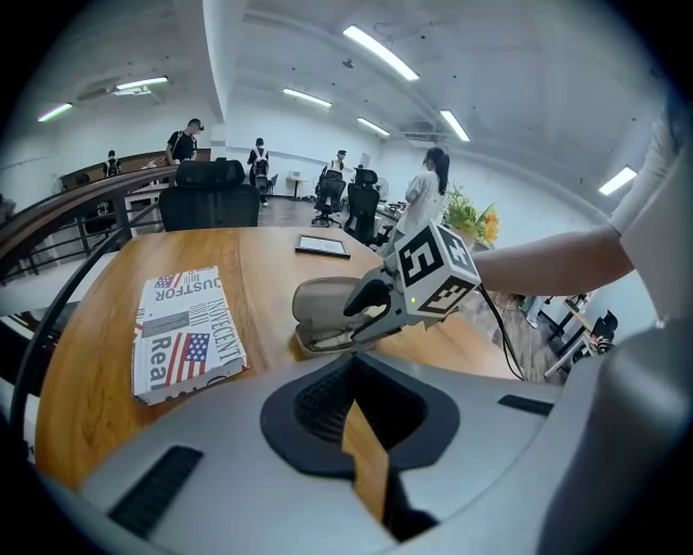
### Give me the range from the camera to the surface at (270, 213). Answer in m.
3.5m.

### How far off is the surface at (247, 134) from the surface at (406, 194)? Answer in m.
5.1m.

### By how much does the camera's distance to the surface at (247, 134) exceed its distance to the surface at (210, 222)? Answer in m.
2.6m.

### If I'm looking through this camera, how far away is the surface at (447, 330)? Answer in m.
0.4m.

